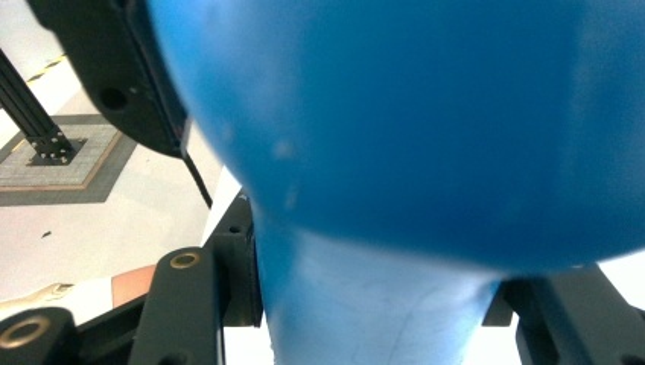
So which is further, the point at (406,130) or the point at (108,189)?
the point at (108,189)
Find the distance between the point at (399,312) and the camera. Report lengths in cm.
6.2cm
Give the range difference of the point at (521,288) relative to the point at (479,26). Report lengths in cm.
3.7cm
